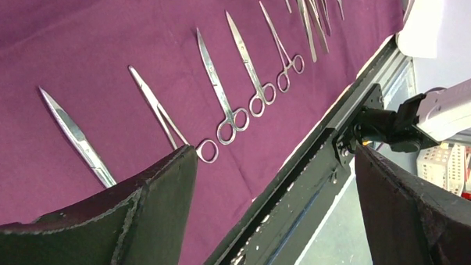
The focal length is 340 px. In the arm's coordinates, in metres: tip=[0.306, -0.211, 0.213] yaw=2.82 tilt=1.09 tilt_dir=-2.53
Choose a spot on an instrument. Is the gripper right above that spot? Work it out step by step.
Instrument: at (72, 130)
Going straight down, the gripper lands at: (93, 116)
Offset right in the picture ≈ -0.017 m
Offset up in the picture ≈ -0.010 m
Picture right, in the arm's axes = (cos(yaw), sin(yaw)) = (cos(2.82), sin(2.82)) = (-0.949, 0.316)
Picture up, in the arm's axes = (-sin(yaw), cos(yaw)) = (-0.316, -0.949)
Move = offset right × picture right + offset up × picture up = -0.017 × (-0.949, 0.316) + (-0.010) × (-0.316, -0.949) = (0.019, 0.004) m
New position = tip + move = (0.306, -0.211) + (0.019, 0.004) = (0.325, -0.207) m
Distance to move = √(0.019² + 0.004²) = 0.019 m
Lined up (within 0.02 m)? 0.019 < 0.02, so yes
